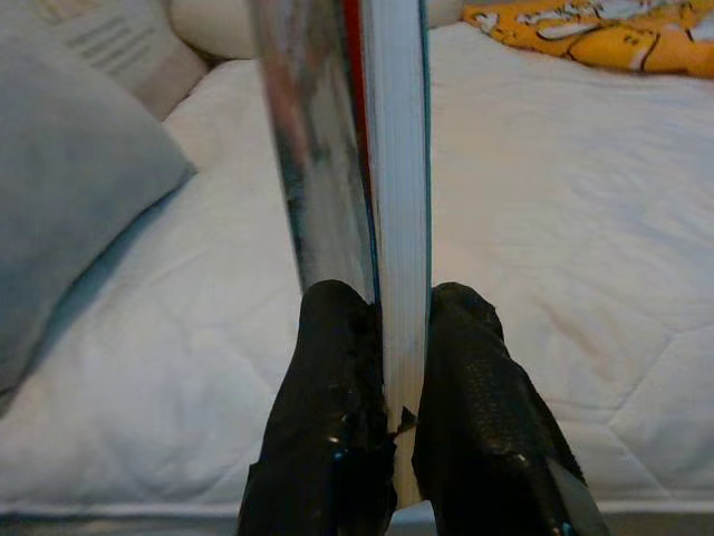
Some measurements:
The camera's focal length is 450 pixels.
distance the spot at (x=187, y=373) and the spot at (x=212, y=356)
(Unit: centimetres) Reply in plain English. Looks like 2.2 cm.
How much more distant than the spot at (x=187, y=373) is the spot at (x=212, y=199)? (Unit: centimetres) Reply in plain English. It's 21.6 cm deeper.
Is the camera more than 20 cm away from the spot at (x=171, y=488)? Return a boolean. true
Need the closer of the spot at (x=212, y=356) and the spot at (x=55, y=140) to the camera. Reply in plain English. Going with the spot at (x=212, y=356).
